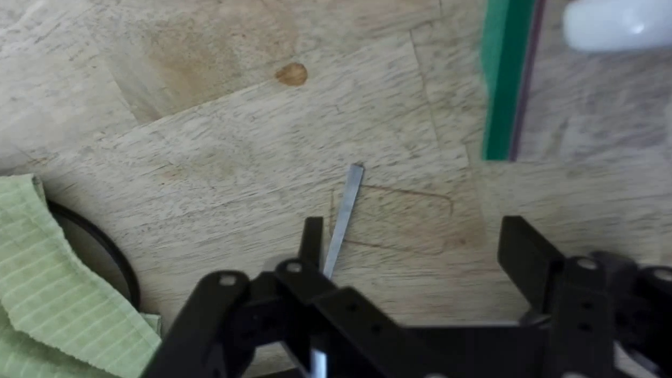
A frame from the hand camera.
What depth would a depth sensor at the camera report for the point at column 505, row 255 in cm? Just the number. 16.0
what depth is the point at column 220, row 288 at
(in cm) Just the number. 10.8
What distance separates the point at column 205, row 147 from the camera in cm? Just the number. 24.0
